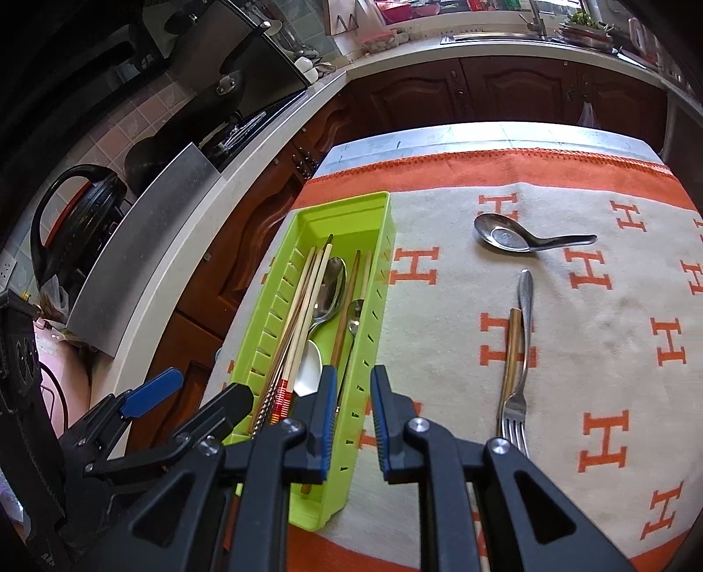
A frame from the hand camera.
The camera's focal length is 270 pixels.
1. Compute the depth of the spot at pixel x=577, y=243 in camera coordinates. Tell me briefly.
Estimated at 16.3cm.
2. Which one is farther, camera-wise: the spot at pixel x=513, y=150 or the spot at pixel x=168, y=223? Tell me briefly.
The spot at pixel x=168, y=223 is the farther one.
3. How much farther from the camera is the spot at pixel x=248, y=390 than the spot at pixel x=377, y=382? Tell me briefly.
My estimate is 2.1cm.
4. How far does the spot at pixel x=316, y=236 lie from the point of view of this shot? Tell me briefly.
Close to 32.7cm.
